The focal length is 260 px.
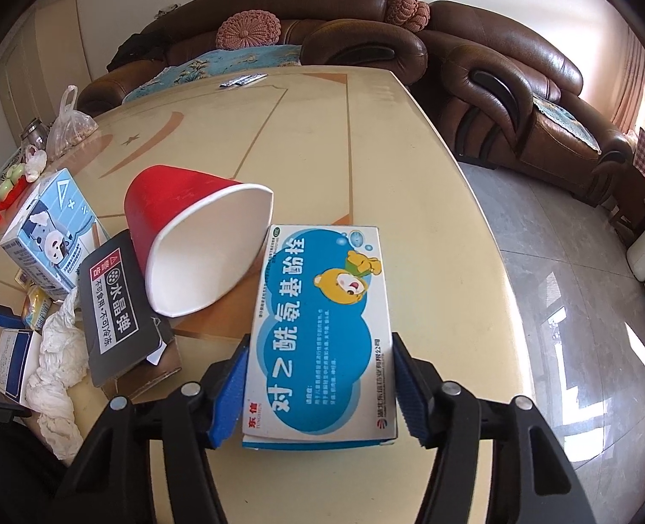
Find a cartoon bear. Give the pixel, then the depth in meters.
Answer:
(340, 286), 0.121 meters

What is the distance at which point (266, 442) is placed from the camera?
78 mm

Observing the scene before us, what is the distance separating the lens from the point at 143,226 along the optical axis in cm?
10.4

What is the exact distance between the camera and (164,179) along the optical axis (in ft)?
0.413

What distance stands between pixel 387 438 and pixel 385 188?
176 millimetres

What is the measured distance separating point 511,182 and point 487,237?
126.1 centimetres

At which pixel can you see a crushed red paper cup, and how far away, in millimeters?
(197, 240), 110 millimeters

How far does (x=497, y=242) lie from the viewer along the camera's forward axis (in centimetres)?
79.0

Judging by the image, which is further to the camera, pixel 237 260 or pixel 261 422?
pixel 237 260

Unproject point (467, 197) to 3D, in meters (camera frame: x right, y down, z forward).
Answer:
(0.127, -0.058, 0.199)

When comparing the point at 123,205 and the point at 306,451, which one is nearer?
the point at 306,451

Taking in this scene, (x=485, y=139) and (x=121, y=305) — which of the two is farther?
(x=485, y=139)

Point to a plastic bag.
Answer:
(69, 126)

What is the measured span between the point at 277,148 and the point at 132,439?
255 millimetres

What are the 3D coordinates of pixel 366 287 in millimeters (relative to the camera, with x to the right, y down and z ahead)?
(21, 12, 121)

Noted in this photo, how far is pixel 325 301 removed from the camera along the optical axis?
0.116 meters

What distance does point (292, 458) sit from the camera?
9.3 centimetres

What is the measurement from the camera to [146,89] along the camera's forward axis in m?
0.844

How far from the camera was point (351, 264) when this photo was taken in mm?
129
